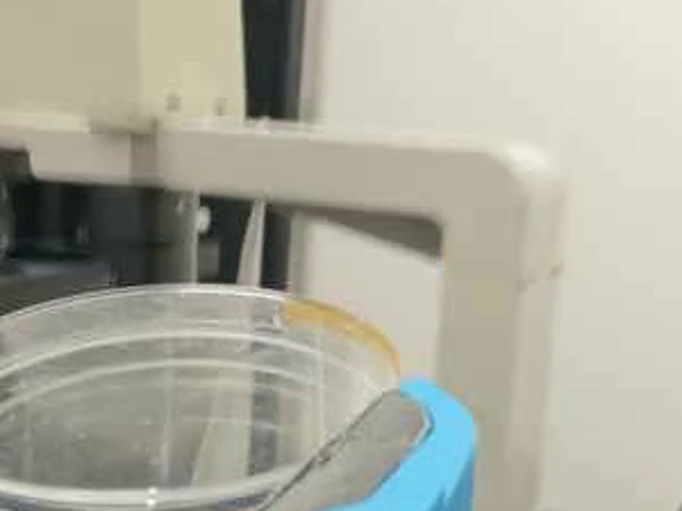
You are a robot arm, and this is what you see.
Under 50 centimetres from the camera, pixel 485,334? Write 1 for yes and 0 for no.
1
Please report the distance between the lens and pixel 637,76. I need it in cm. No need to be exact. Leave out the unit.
90
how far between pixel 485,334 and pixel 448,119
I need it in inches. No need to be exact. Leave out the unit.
29
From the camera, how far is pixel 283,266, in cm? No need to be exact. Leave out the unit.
109
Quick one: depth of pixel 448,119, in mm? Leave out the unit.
984
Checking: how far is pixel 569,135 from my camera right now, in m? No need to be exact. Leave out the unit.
0.93
